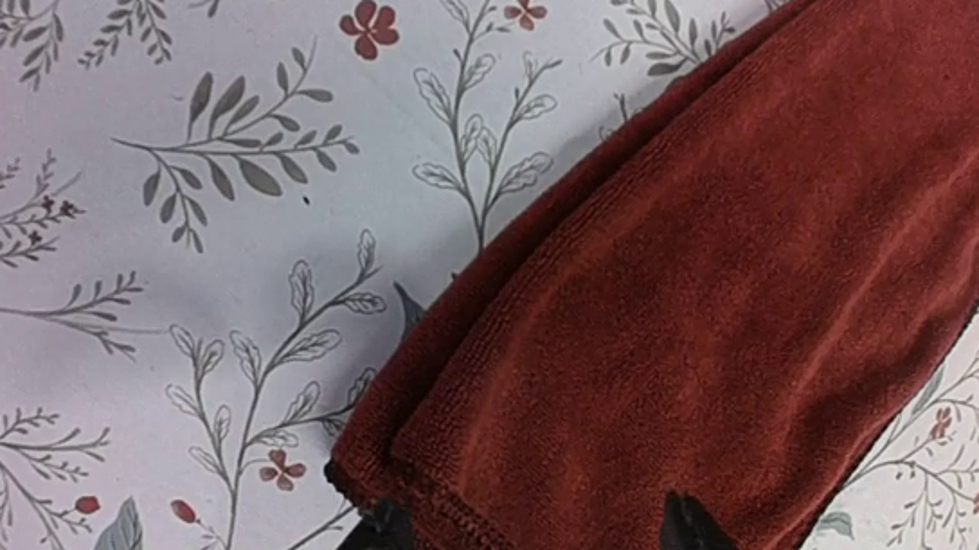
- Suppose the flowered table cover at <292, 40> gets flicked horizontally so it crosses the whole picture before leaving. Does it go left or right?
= right
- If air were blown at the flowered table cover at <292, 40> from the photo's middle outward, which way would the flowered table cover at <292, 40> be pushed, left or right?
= left
